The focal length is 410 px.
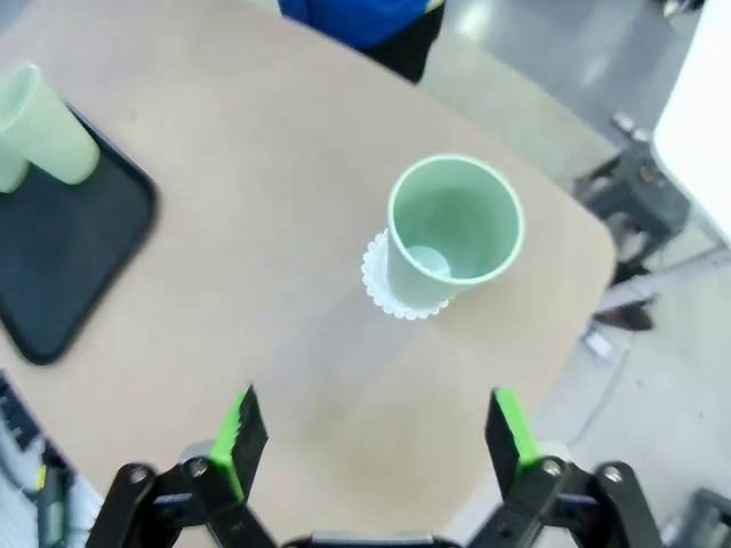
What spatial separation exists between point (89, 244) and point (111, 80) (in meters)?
0.260

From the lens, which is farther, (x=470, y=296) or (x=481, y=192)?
(x=470, y=296)

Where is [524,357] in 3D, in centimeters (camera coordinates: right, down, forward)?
(15.4, 7.3, 39.1)

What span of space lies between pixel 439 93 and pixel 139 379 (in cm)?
151.0

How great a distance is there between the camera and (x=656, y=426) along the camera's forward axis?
1.223 metres

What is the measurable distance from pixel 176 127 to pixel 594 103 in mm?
1728

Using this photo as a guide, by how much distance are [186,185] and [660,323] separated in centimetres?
159.8

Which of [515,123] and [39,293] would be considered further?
[515,123]

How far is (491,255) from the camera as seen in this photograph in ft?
0.969

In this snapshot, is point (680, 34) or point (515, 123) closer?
point (515, 123)

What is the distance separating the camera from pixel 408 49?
67.7 cm

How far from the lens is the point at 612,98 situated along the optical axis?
4.978 feet

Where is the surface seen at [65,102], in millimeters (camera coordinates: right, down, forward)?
(-453, -272, 452)

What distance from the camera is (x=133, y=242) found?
0.397 meters

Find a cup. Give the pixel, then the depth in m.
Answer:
(456, 234), 0.353 m

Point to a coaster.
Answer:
(378, 280)

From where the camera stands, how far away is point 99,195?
0.410 metres

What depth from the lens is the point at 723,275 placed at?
1.358 m

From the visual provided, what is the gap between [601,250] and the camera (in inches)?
16.39
